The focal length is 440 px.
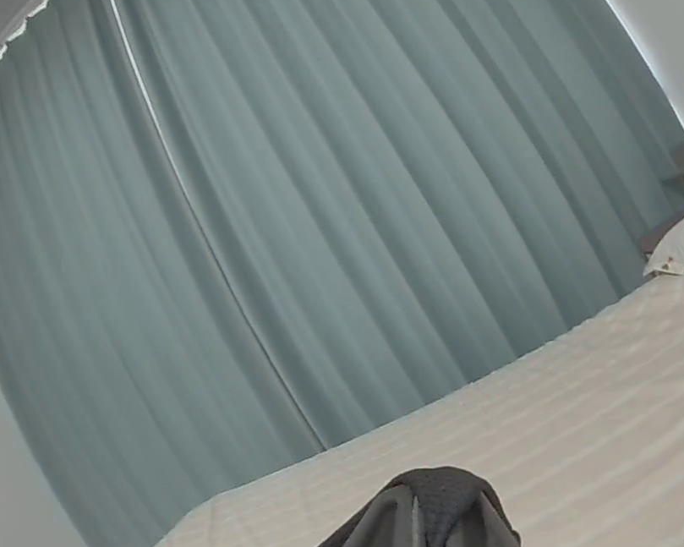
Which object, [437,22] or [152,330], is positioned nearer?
[437,22]

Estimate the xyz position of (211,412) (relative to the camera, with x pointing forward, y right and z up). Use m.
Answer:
(1.754, -0.541, -0.566)

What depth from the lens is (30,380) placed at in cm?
206.0

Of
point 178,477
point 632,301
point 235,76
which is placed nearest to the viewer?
point 632,301

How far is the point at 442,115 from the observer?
4.635ft

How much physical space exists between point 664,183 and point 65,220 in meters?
2.484

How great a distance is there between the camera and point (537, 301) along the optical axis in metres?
1.370

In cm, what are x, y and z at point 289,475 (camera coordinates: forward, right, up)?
(121.5, -16.2, -58.0)

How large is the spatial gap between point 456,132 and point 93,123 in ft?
5.183

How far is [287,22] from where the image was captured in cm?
153.6

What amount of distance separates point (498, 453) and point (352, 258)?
95.9 centimetres

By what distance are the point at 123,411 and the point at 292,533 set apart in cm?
140.8

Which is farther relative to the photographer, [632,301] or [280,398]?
[280,398]

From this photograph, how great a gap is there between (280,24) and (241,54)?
0.624 ft

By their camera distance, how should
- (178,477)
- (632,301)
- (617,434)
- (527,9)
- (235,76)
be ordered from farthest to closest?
(178,477) > (235,76) > (527,9) > (632,301) > (617,434)

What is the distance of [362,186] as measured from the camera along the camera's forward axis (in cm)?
150.8

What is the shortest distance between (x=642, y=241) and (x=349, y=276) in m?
1.032

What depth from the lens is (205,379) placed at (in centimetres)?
174.5

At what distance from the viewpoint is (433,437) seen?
909mm

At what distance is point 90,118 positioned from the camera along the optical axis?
5.978ft

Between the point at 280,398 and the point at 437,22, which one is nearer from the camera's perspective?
the point at 437,22

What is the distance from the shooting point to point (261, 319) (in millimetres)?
1650

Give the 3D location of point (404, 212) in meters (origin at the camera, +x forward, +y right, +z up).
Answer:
(1.475, 0.211, 0.207)
